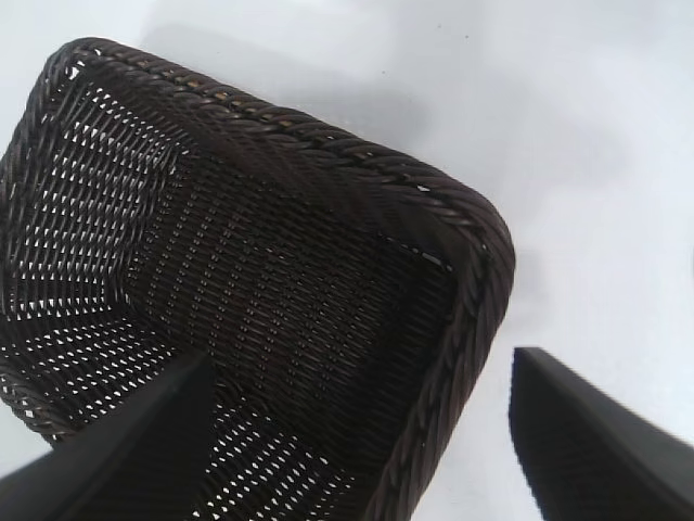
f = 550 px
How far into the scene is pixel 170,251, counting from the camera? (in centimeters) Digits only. 36.2
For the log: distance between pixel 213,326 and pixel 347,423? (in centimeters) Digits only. 10.3
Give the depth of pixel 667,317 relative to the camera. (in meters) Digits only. 0.259
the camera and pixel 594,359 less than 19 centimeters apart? no
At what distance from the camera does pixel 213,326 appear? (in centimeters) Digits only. 33.9
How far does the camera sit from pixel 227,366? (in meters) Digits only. 0.329
